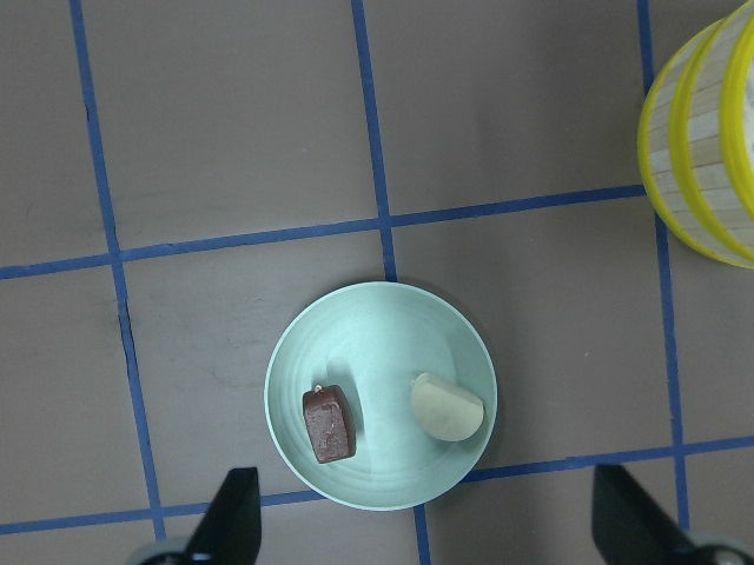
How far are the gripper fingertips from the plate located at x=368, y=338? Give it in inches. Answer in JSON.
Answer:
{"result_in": 13}
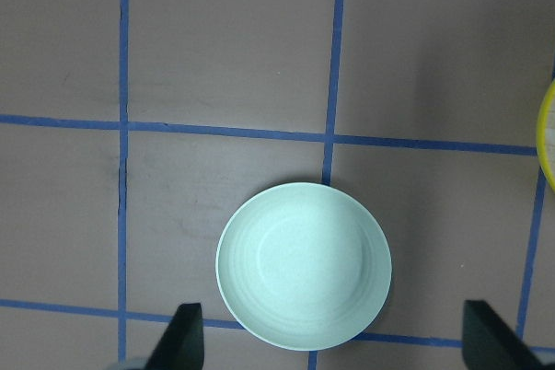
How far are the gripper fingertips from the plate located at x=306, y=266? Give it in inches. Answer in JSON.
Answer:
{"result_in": 14}
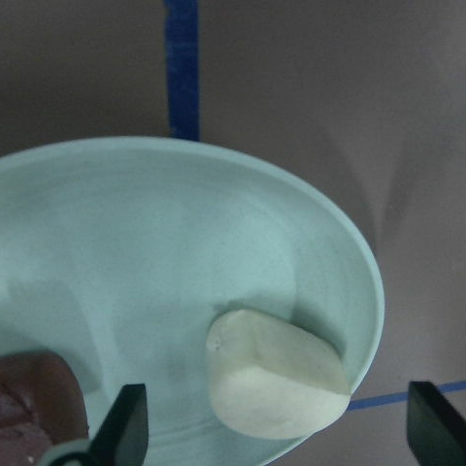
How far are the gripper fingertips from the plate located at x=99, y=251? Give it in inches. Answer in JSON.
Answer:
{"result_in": 3}
